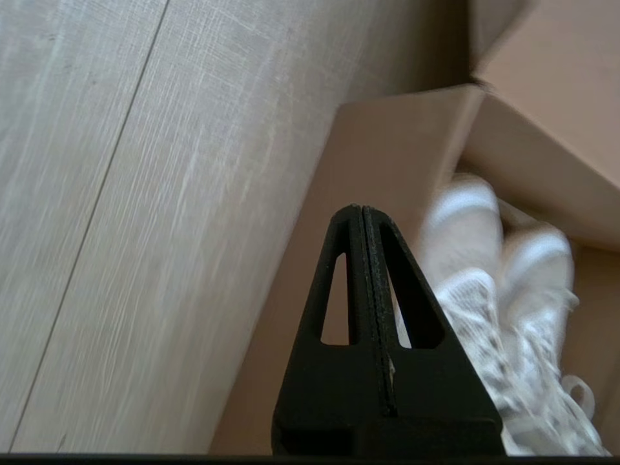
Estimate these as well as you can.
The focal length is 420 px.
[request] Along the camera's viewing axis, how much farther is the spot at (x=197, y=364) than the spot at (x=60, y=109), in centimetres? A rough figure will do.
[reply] About 6 centimeters further away.
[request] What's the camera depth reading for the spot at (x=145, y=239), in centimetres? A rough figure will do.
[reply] It's 26 centimeters away.
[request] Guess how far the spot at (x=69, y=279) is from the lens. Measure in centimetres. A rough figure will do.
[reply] Around 24 centimeters.
